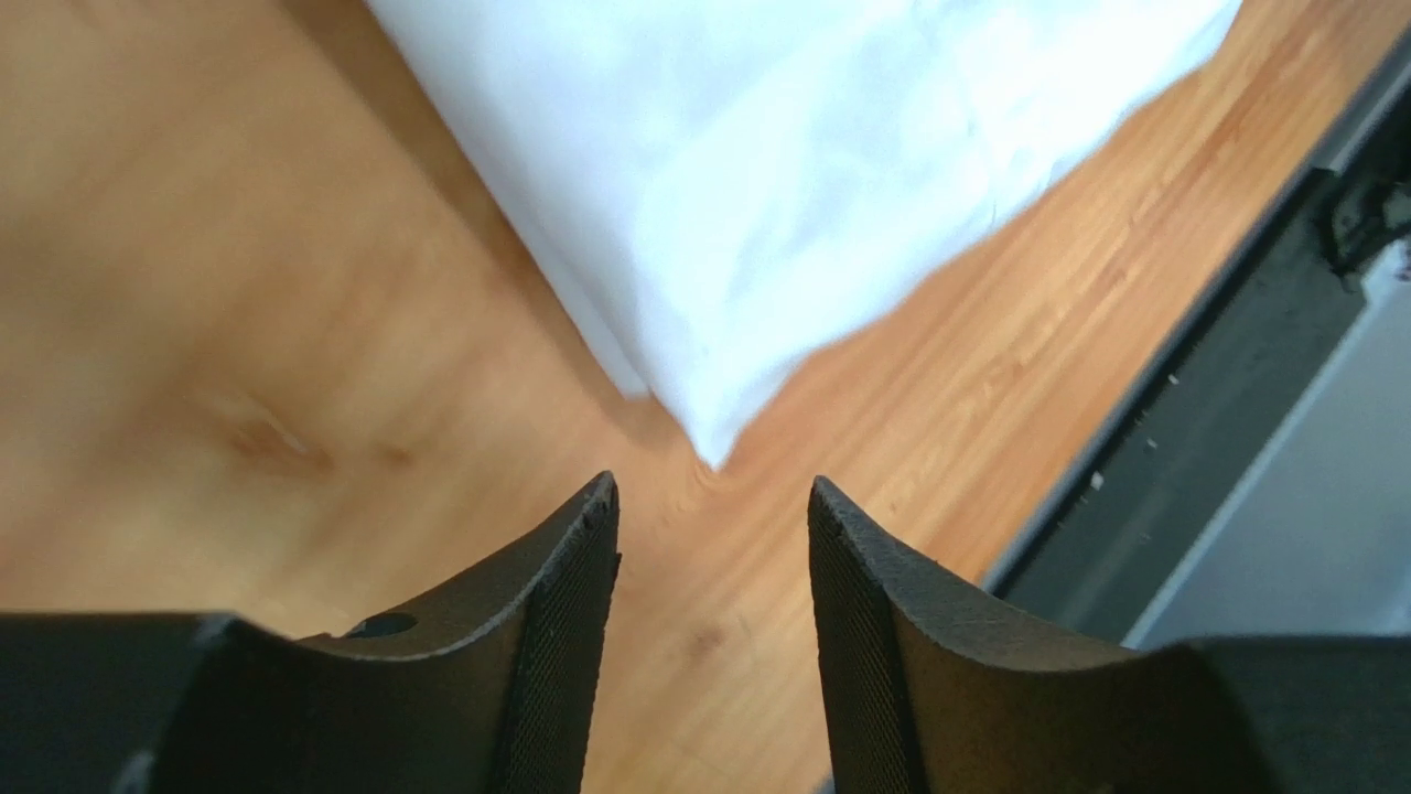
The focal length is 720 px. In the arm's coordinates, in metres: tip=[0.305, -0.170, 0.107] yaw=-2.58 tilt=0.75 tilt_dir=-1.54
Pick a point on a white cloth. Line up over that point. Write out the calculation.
White cloth: at (746, 156)
Where the gripper would land: (587, 394)
Error right in the picture ≈ 0.036 m
Error up in the picture ≈ 0.073 m
Picture right, in the arm's axes = (cos(yaw), sin(yaw)) = (cos(-2.58), sin(-2.58)) = (-0.846, -0.533)
Picture up, in the arm's axes = (-sin(yaw), cos(yaw)) = (0.533, -0.846)
Move = error right × picture right + error up × picture up = 0.036 × (-0.846, -0.533) + 0.073 × (0.533, -0.846) = (0.008, -0.081) m
New position = tip + move = (0.305, -0.170) + (0.008, -0.081) = (0.313, -0.251) m
Distance to move = √(0.008² + (-0.081)²) = 0.081 m
Already lined up (within 0.02 m)? 0.081 ≥ 0.02, so no
